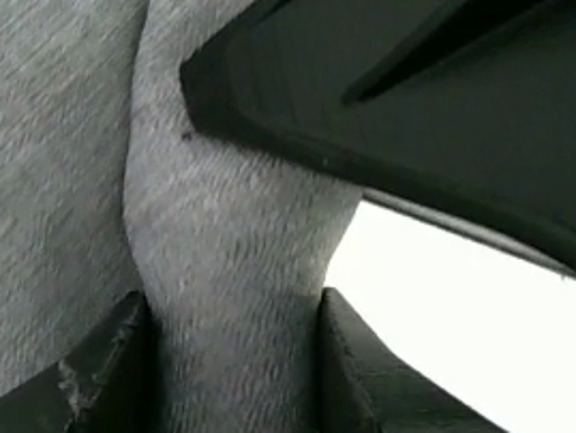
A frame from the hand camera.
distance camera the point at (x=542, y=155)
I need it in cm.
9.9 centimeters
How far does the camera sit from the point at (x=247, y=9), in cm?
13.0 centimeters
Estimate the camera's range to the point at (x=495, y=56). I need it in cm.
10.5 centimeters
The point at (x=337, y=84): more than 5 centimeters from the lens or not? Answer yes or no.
yes
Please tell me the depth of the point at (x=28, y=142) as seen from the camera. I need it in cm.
13.8 centimeters
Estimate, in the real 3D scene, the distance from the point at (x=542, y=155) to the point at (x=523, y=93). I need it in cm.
0.8 centimeters
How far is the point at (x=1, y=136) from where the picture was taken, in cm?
13.5 centimeters
